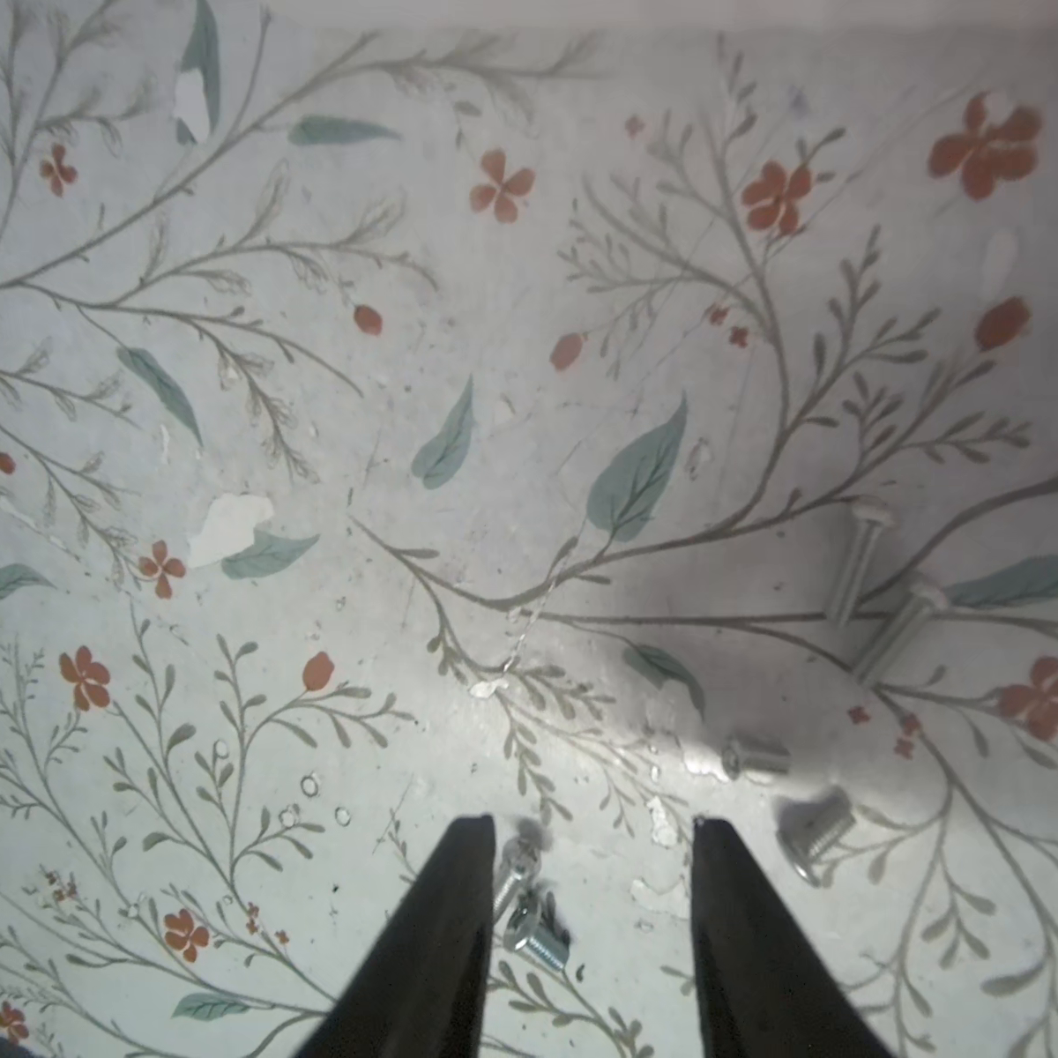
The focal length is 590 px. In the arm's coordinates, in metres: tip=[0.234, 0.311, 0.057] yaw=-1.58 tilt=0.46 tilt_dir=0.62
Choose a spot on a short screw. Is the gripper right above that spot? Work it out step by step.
Short screw: at (810, 835)
Where the gripper would land: (646, 734)
Gap right in the picture: about 0.036 m
Gap up in the picture: about -0.018 m
Picture right, in the arm's axes = (cos(yaw), sin(yaw)) = (cos(-1.58), sin(-1.58)) = (-0.009, -1.000)
Picture up, in the arm's axes = (-sin(yaw), cos(yaw)) = (1.000, -0.009)
Move = gap right * picture right + gap up * picture up = 0.036 * (-0.009, -1.000) + (-0.018) * (1.000, -0.009) = (-0.018, -0.036) m
New position = tip + move = (0.234, 0.311) + (-0.018, -0.036) = (0.216, 0.275) m
Length of the move = sqrt((-0.018)^2 + (-0.036)^2) = 0.040 m
Lined up (within 0.02 m)? 0.040 >= 0.02, so no
